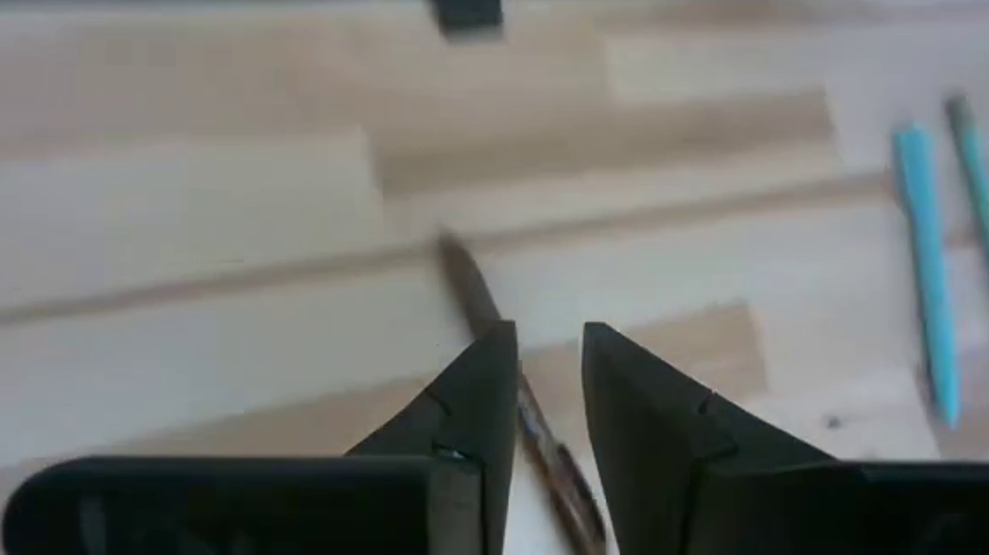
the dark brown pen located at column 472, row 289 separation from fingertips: 3.6 inches
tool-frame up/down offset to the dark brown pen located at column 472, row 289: down 1.1 inches
